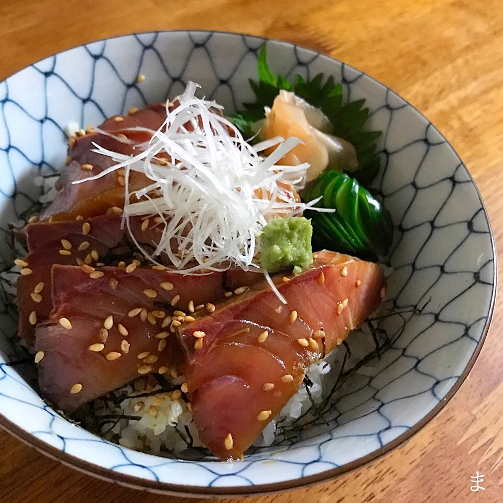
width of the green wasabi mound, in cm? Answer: 2 cm
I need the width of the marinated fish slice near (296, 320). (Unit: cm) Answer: 3 cm
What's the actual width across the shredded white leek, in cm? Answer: 6 cm
